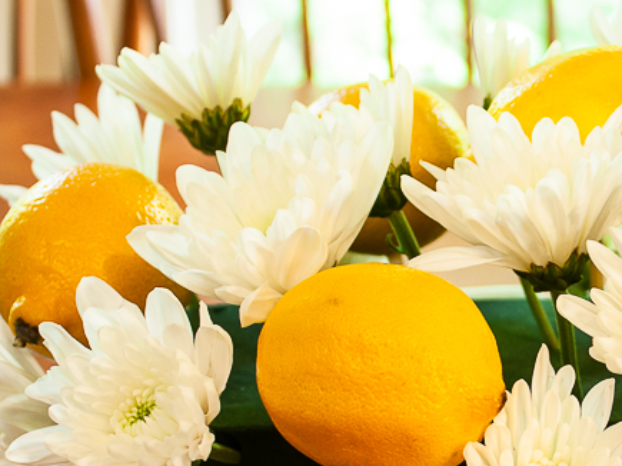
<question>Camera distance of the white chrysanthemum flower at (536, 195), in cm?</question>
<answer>50.4 centimeters.</answer>
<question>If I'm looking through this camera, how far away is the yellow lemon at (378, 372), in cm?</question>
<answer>50.5 centimeters.</answer>
